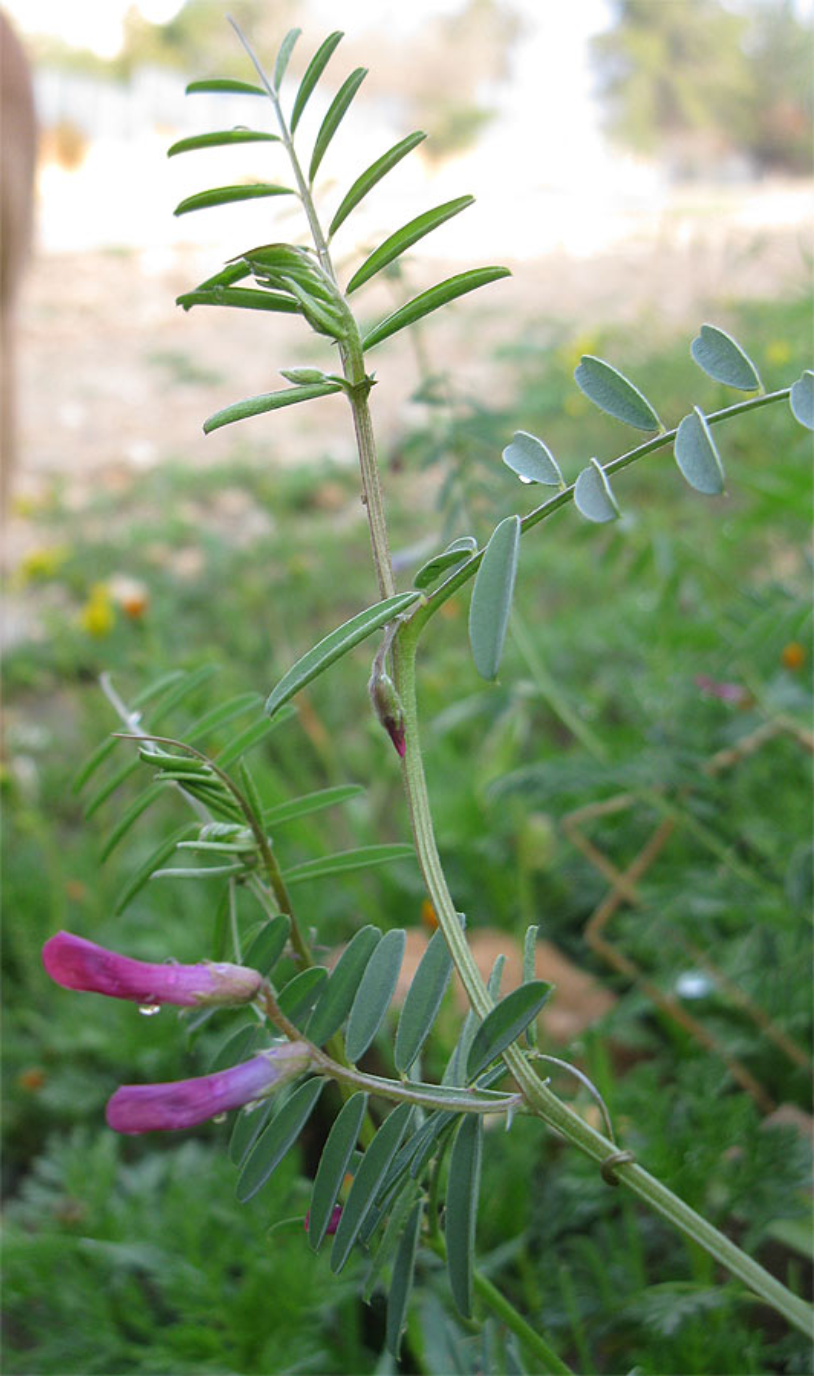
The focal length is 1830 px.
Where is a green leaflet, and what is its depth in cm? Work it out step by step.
Position in the image: (464, 1210)
Opposite edges: (459, 1312), (470, 1113)
Span in the image = sqrt((470 - 459)**2 + (1312 - 1113)**2) = 199 px
Actual span ~ 1.5 cm
Distance from the camera = focal length * actual span / span in the image = 1830 * 1.5 / 199 = 13.8 cm
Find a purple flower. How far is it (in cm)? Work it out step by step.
Position in the image: (146, 976)
Opposite edges: (43, 960), (257, 993)
Span in the image = sqrt((257 - 43)**2 + (993 - 960)**2) = 217 px
Actual span ~ 1.6 cm
Distance from the camera = focal length * actual span / span in the image = 1830 * 1.6 / 217 = 13.5 cm
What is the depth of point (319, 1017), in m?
0.15
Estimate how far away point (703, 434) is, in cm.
13.6
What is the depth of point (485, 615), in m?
0.12
